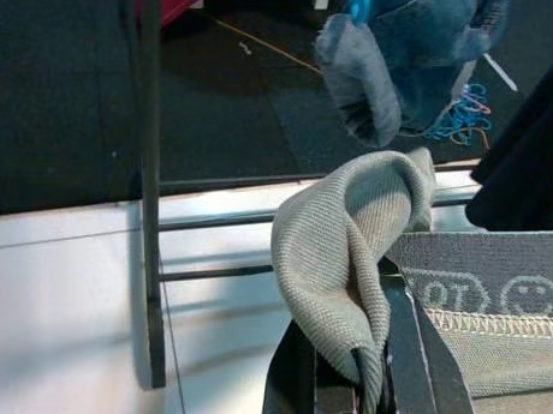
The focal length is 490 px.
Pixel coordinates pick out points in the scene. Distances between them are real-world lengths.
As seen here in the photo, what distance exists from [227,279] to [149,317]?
0.206 m

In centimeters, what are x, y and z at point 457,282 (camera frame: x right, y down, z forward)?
(4.3, 1.8, 11.3)

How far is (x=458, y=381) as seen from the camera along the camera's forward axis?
0.070 meters

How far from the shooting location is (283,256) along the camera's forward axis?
0.229ft

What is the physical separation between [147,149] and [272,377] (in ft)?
1.843

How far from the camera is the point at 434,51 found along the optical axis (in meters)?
0.433

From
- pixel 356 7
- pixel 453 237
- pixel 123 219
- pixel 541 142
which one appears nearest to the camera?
pixel 453 237

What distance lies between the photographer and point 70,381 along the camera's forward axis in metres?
0.817

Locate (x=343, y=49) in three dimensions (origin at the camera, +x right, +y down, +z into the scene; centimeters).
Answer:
(5.0, -11.8, 35.7)

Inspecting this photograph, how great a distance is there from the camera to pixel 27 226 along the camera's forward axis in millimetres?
959

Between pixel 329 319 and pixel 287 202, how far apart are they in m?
0.024

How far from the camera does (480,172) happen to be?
82.5 cm

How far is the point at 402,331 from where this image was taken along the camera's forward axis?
7.6 centimetres

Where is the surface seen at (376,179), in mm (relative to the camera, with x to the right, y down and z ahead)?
(20, -6, 95)

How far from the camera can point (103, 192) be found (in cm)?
103.4

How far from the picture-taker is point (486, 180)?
81.3 centimetres

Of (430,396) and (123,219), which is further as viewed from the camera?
(123,219)

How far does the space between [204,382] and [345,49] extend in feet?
2.179

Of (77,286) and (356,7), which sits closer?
(356,7)

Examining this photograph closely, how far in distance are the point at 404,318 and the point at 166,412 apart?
0.820 meters

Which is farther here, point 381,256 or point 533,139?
point 533,139

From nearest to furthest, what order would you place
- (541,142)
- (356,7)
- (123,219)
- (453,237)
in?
(453,237) < (356,7) < (541,142) < (123,219)

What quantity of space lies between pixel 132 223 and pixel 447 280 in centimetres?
94.7
